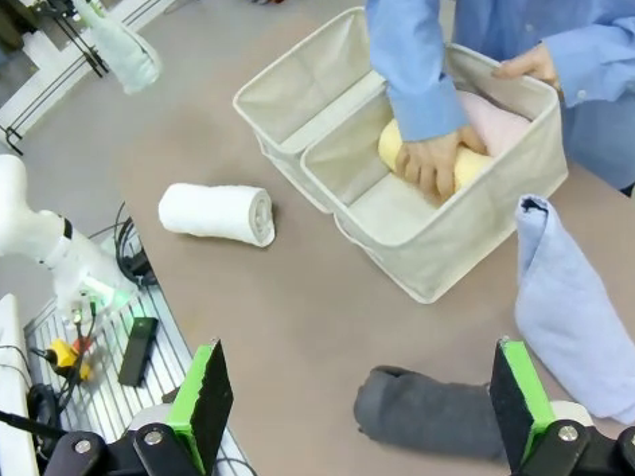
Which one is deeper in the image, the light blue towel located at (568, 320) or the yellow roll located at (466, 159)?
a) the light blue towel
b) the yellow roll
b)
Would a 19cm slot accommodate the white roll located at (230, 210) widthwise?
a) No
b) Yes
b)
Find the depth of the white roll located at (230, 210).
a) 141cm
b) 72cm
b)
